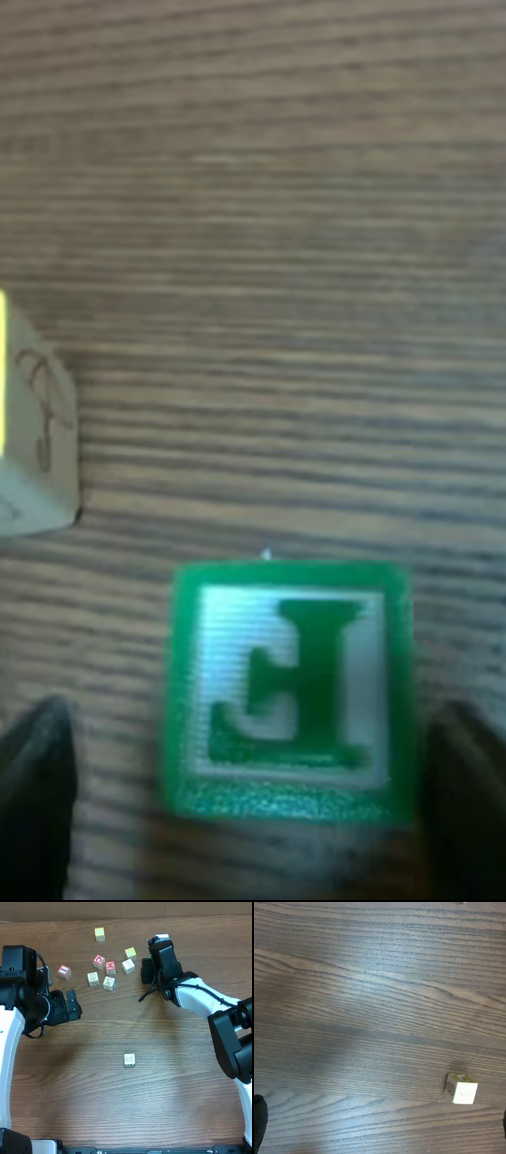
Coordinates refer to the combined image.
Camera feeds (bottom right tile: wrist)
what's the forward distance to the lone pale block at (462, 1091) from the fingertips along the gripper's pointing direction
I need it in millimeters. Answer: 159
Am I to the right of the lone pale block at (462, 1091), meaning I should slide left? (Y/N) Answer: N.
